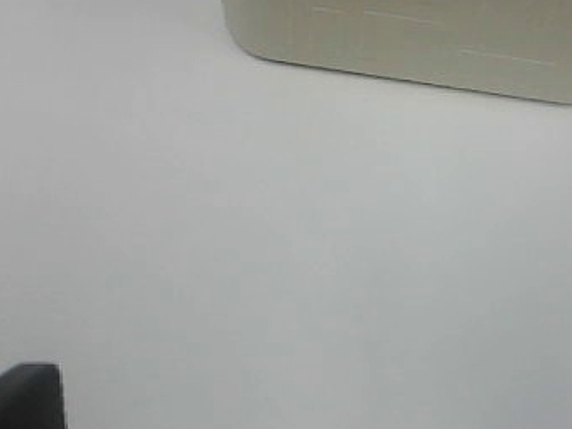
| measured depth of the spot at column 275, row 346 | 377 mm |
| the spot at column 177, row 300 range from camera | 388 mm |
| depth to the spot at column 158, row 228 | 408 mm |
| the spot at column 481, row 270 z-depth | 399 mm |
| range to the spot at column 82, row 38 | 470 mm |
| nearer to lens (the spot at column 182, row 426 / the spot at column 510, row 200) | the spot at column 182, row 426 |
